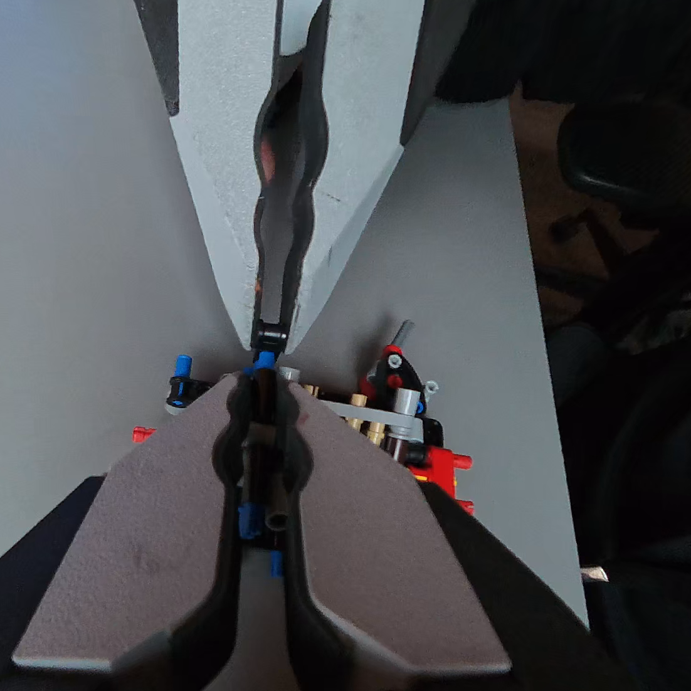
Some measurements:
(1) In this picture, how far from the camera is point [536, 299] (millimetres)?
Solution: 268 millimetres.
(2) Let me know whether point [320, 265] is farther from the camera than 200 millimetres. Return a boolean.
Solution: False
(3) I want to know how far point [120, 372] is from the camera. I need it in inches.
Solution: 6.5 inches.
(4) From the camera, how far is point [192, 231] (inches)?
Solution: 8.1 inches.
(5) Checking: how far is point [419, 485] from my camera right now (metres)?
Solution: 0.094 metres.
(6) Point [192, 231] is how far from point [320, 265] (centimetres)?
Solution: 8.2 centimetres.
